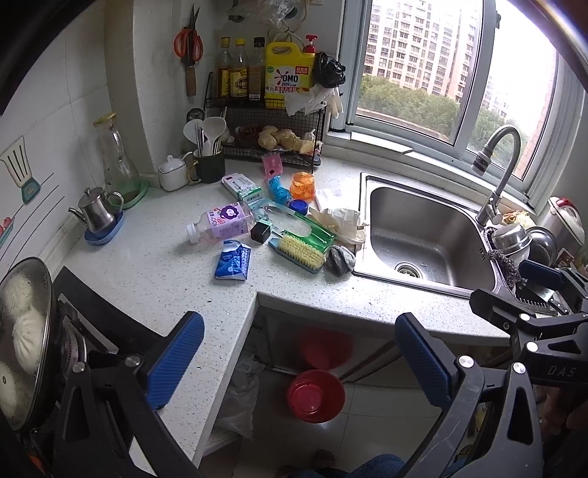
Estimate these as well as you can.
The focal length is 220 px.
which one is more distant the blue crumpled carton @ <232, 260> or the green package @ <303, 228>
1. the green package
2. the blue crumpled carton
1
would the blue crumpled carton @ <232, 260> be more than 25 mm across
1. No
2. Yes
2
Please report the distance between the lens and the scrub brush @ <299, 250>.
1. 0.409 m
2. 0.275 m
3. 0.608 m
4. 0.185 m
1
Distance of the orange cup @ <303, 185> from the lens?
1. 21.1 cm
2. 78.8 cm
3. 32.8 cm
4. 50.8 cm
4
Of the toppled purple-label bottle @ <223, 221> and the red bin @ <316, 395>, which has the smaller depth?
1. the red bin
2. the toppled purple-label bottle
2
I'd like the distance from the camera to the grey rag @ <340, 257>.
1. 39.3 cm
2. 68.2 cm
1
